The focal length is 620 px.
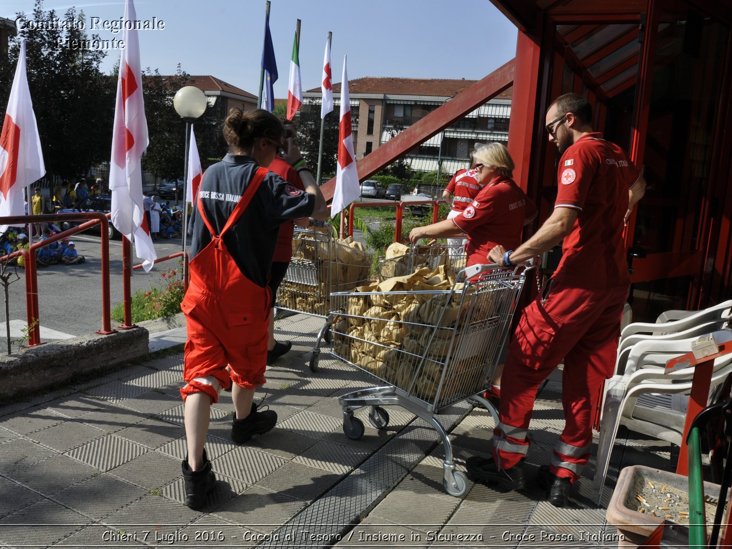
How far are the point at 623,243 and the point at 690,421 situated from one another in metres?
0.99

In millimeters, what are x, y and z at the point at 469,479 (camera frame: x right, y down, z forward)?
(598, 1188, 3616)

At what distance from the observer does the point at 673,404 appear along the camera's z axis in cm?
390

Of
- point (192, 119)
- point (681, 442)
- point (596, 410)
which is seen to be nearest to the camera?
point (681, 442)

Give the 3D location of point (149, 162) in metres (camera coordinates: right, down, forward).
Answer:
(-13.69, -7.04, 39.25)

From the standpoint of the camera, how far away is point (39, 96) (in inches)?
1095

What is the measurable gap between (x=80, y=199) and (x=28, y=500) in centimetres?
2454

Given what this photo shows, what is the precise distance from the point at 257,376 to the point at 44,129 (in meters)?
29.3

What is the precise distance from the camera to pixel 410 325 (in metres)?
3.49

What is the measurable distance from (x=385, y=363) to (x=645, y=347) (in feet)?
5.72

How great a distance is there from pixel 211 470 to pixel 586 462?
204cm

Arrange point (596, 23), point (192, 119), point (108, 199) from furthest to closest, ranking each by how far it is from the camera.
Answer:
point (108, 199), point (192, 119), point (596, 23)

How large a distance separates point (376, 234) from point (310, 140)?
101 ft

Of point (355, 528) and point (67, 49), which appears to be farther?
point (67, 49)

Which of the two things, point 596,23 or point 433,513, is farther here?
point 596,23

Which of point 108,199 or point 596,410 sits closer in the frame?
point 596,410

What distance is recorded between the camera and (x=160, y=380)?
4922mm

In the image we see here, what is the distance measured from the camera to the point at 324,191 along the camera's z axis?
919 centimetres

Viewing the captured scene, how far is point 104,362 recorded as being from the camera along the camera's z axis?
16.3 feet

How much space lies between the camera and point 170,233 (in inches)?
985

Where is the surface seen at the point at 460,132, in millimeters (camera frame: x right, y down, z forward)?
(11104, -16633, 73330)

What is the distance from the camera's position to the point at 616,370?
169 inches

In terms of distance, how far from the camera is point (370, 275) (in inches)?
222
